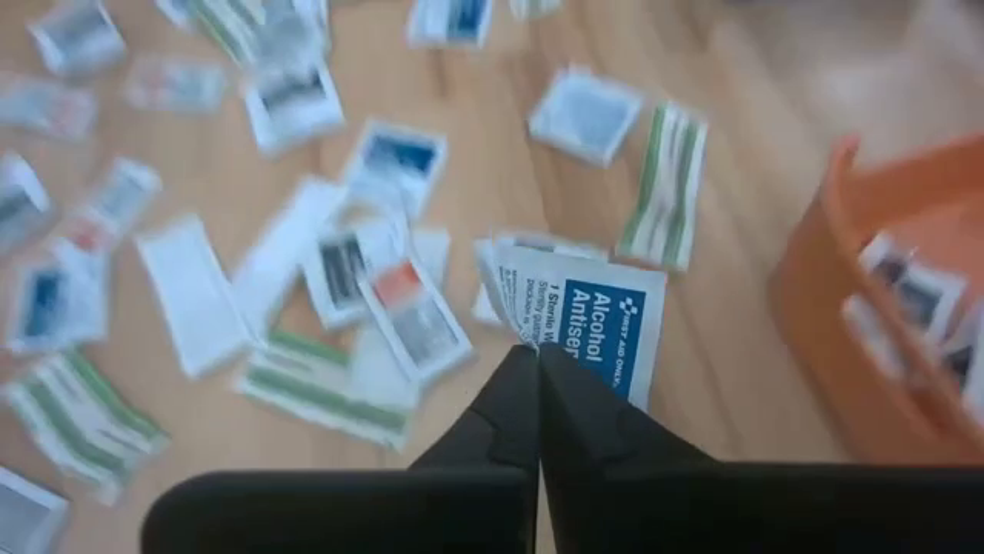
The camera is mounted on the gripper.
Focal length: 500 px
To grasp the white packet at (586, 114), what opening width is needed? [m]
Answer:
The real width of the white packet at (586, 114) is roughly 0.050 metres.
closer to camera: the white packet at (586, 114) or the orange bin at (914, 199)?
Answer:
Comparing the white packet at (586, 114) with the orange bin at (914, 199), the nearer to the camera is the orange bin.
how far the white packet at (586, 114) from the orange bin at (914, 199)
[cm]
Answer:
The actual distance between the white packet at (586, 114) and the orange bin at (914, 199) is close to 15.3 centimetres.
